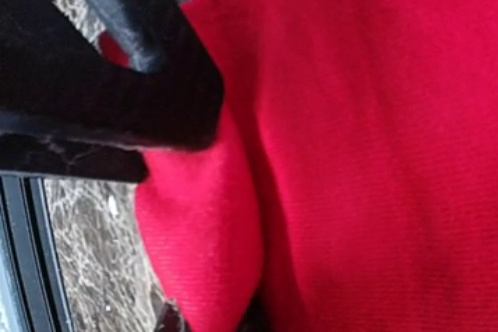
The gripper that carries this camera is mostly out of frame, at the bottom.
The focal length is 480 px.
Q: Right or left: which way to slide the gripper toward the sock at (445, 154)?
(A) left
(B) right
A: B
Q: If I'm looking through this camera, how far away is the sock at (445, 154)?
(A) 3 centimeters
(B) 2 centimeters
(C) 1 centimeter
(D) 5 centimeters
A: D
